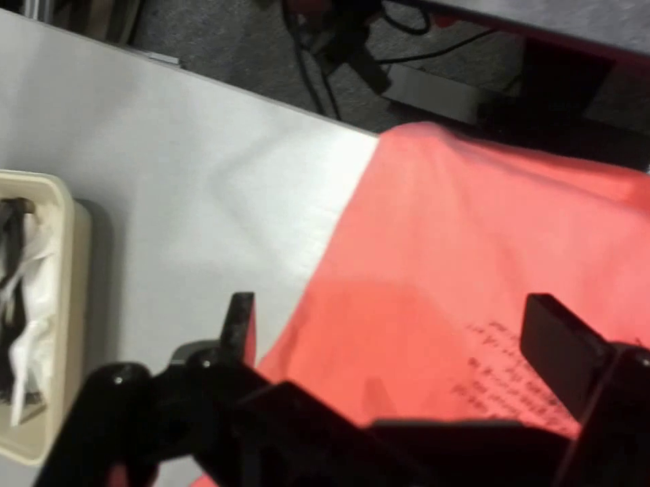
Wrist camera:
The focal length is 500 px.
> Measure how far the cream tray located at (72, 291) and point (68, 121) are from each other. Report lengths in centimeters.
Approx. 14 cm.
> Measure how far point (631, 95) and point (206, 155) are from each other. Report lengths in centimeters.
Approx. 88 cm.
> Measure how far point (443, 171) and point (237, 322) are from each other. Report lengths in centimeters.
Approx. 20 cm.
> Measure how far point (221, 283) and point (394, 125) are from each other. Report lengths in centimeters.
Approx. 84 cm.
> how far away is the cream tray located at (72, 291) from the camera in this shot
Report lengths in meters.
Approx. 0.38 m.
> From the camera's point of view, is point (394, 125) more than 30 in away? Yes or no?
Yes.
